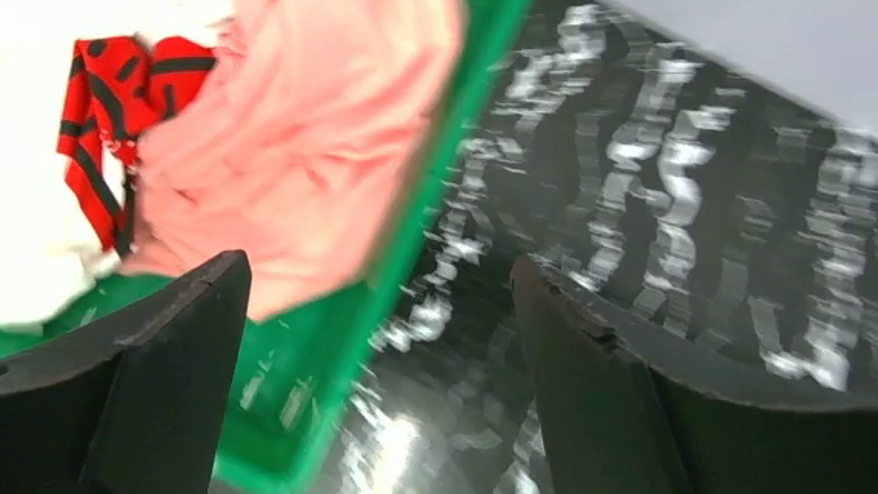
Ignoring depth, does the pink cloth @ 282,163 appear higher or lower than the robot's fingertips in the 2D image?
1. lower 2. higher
2.

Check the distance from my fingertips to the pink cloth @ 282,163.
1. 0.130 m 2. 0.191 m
2.

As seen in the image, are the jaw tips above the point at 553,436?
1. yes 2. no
1.

